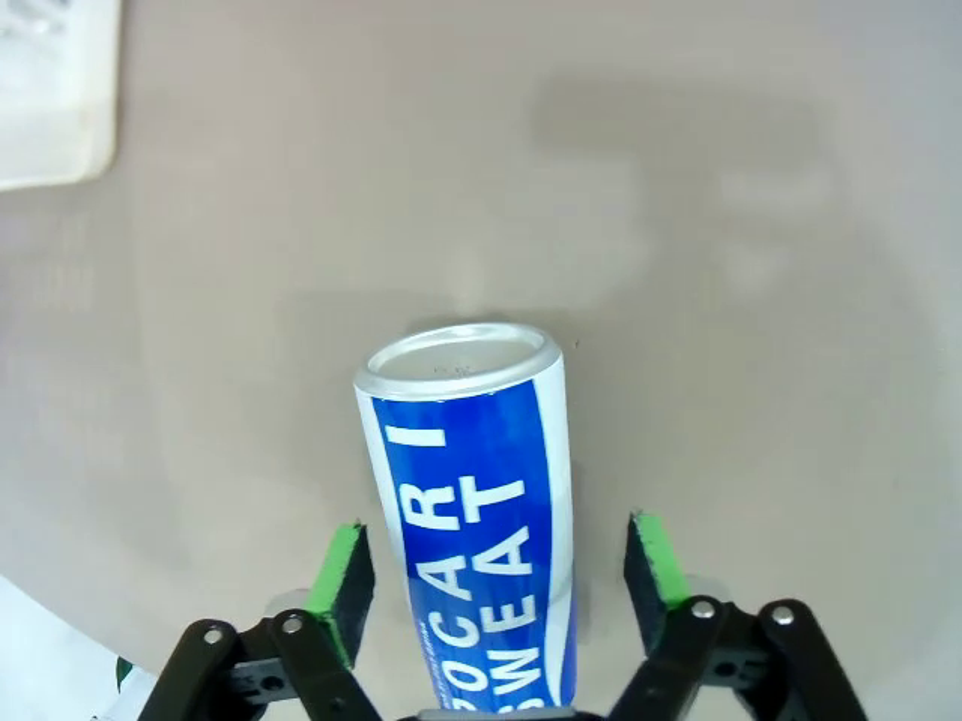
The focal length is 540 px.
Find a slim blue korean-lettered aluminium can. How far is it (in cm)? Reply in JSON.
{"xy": [462, 401], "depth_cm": 11.3}
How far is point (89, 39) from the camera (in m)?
0.136
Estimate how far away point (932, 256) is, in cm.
11.7
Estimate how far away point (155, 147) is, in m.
0.161
